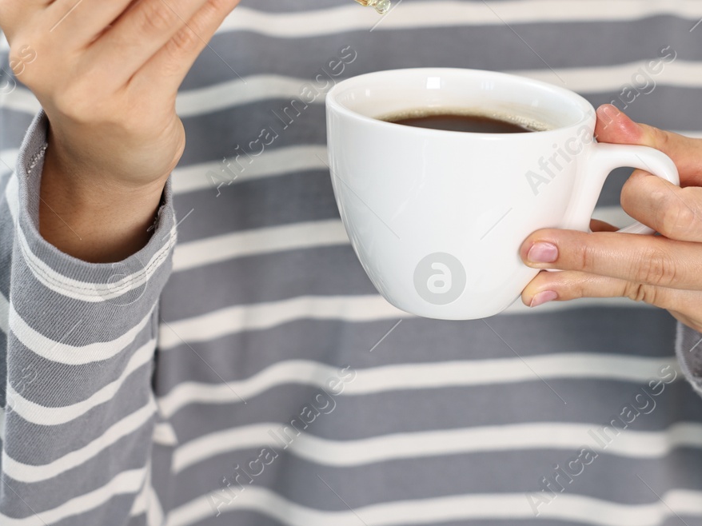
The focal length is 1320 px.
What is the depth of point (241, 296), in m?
0.69
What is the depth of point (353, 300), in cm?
67.9
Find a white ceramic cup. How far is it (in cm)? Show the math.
Position in the image: (464, 181)
Endpoints: (336, 197), (671, 161)
Size in the image = sqrt((671 - 336)^2 + (197 - 161)^2) = 337 px
Real size ≈ 12.2 cm
Depth = focal length * real size / size in the image = 1320 * 12.2 / 337 = 47.8 cm
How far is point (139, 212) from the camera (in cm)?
52.6
